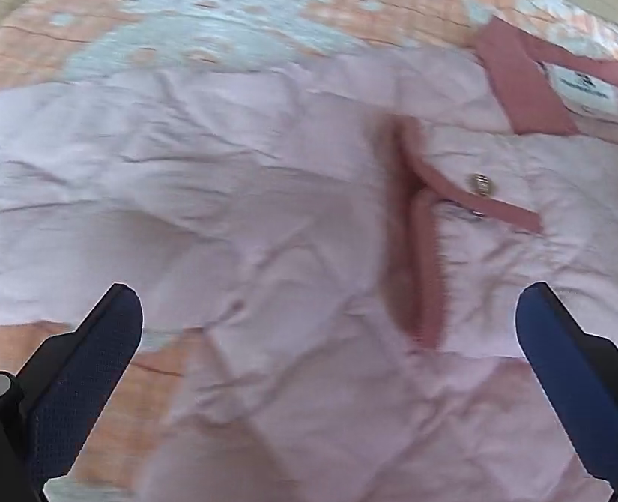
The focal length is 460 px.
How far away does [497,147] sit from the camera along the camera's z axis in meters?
0.254

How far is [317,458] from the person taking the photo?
0.581ft

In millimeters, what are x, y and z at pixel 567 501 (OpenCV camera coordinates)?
(119, 128, 174)

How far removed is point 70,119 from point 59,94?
3.1 cm

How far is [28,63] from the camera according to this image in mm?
310

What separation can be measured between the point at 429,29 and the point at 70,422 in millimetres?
447

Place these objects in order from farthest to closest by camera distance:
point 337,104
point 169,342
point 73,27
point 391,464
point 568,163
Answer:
point 73,27
point 337,104
point 568,163
point 169,342
point 391,464

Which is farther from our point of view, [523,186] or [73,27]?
[73,27]

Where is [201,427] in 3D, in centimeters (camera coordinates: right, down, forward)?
(-4.4, 7.4, 17.8)

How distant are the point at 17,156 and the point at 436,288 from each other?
0.241 m

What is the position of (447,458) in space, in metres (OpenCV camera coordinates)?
(0.059, 0.094, 0.184)

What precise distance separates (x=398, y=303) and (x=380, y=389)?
45 mm

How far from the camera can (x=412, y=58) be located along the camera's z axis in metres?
0.332

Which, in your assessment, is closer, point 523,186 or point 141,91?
point 523,186

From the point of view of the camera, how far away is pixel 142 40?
34.1 cm

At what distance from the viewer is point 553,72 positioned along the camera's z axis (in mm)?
354

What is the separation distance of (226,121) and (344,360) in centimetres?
15.5

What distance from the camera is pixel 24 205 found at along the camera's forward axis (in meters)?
0.206

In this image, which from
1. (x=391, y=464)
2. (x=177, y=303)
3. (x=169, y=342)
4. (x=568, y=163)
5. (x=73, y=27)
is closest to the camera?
(x=391, y=464)

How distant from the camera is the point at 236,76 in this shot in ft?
0.915

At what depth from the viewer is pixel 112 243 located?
0.200 m

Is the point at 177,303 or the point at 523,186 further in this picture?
the point at 523,186

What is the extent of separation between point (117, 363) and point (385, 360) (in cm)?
13.5
